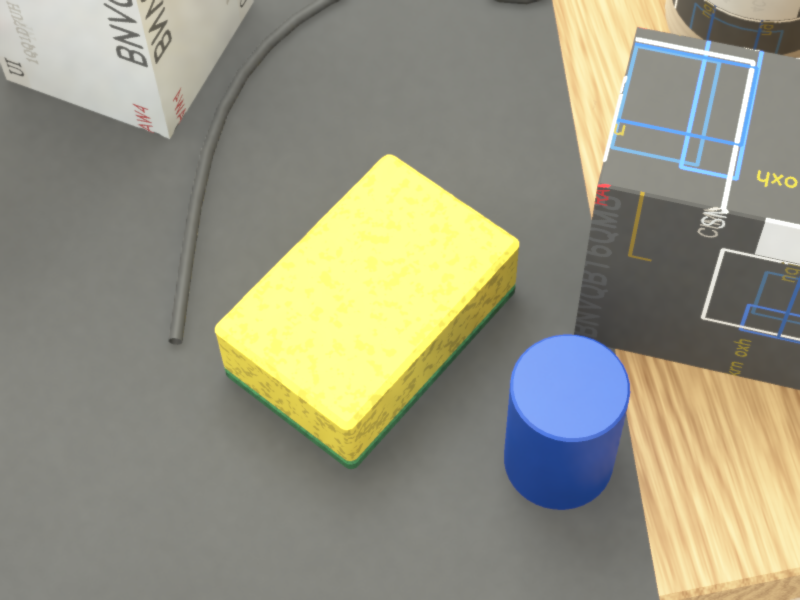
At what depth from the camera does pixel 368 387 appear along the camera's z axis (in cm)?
54.0

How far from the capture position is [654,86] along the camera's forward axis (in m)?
0.52

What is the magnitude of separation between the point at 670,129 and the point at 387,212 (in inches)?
4.37

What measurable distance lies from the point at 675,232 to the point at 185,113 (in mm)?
217

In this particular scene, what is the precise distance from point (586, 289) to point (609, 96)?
0.378 ft

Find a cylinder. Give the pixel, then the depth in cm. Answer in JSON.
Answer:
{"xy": [565, 421], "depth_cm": 50.9}

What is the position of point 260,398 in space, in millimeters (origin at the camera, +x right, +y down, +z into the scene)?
(-48, 34, 572)

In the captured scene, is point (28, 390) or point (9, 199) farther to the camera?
point (9, 199)

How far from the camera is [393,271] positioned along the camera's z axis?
56.2 cm

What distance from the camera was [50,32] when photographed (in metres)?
0.60

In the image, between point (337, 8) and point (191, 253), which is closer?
point (191, 253)

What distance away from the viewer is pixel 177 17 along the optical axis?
0.60m

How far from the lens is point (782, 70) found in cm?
51.9

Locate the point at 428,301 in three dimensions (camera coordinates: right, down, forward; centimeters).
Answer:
(1.0, 0.1, 55.6)

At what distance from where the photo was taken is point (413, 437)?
0.57 meters

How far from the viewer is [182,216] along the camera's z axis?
2.018 feet

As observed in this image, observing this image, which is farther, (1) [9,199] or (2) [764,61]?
(1) [9,199]

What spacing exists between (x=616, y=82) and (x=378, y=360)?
0.17m
